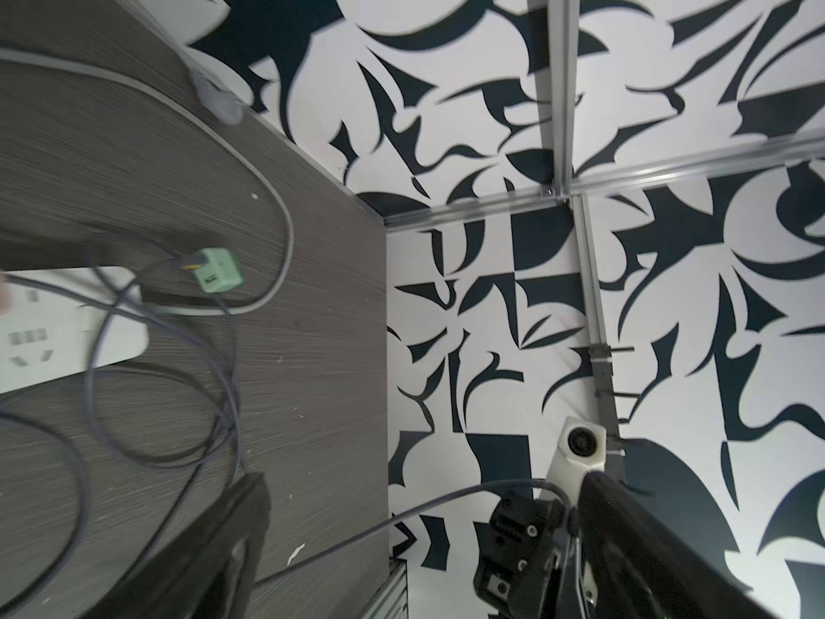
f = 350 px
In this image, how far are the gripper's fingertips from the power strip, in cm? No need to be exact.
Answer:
30
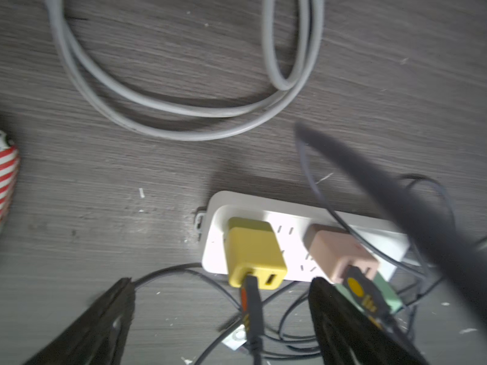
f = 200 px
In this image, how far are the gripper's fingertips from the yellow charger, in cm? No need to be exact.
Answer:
6
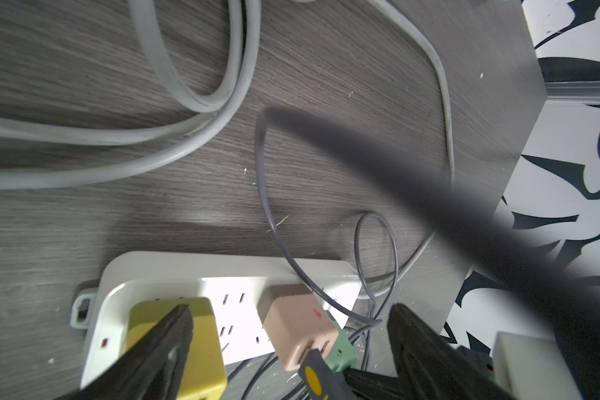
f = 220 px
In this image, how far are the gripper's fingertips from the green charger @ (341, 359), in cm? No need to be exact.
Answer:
11
